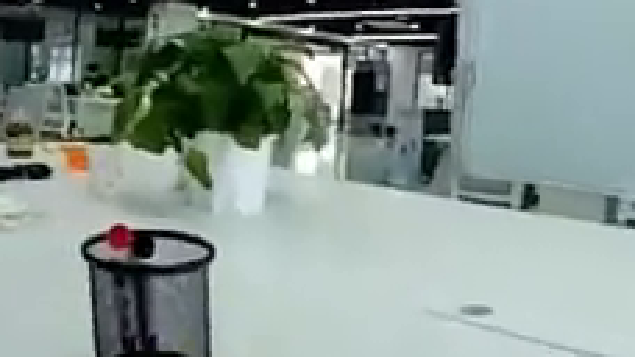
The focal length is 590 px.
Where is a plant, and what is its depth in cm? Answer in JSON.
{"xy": [215, 79], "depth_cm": 86.0}
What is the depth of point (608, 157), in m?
1.318
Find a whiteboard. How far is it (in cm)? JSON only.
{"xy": [580, 93], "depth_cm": 135.8}
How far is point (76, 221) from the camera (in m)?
0.793
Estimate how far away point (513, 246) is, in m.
0.864
